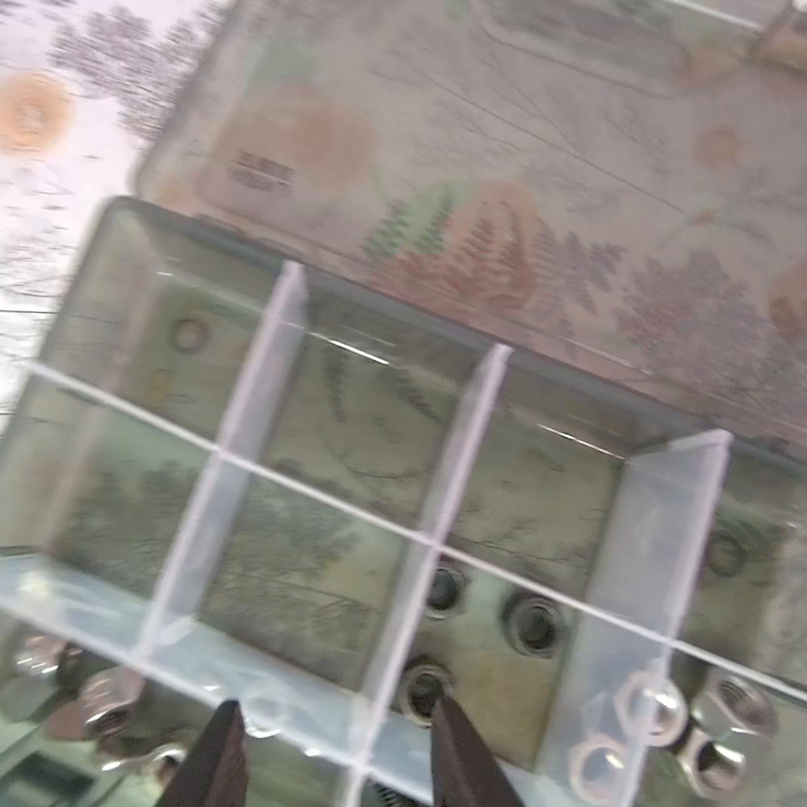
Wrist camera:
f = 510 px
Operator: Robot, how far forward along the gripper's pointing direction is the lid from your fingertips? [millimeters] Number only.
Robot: 196
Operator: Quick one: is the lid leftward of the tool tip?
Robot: No
